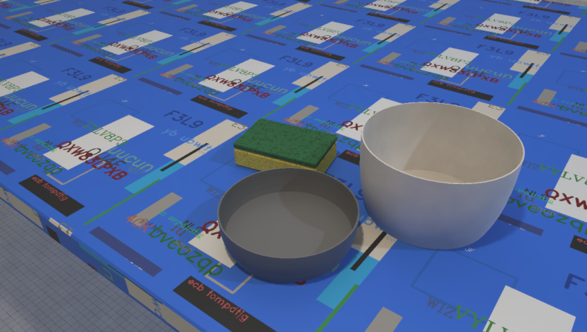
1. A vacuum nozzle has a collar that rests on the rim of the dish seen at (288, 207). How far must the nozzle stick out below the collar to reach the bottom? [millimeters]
25 millimeters
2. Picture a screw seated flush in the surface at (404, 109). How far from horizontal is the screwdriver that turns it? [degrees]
0°
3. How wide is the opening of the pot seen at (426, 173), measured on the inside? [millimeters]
134 millimeters
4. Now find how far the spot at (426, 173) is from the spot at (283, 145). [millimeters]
152 millimeters
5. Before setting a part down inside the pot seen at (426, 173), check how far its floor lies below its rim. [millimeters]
74 millimeters
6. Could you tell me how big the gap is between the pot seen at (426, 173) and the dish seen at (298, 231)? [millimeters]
12 millimeters
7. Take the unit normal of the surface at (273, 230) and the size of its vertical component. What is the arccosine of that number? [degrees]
0°
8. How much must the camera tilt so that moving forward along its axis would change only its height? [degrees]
56°
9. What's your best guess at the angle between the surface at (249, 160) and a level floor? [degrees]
90°
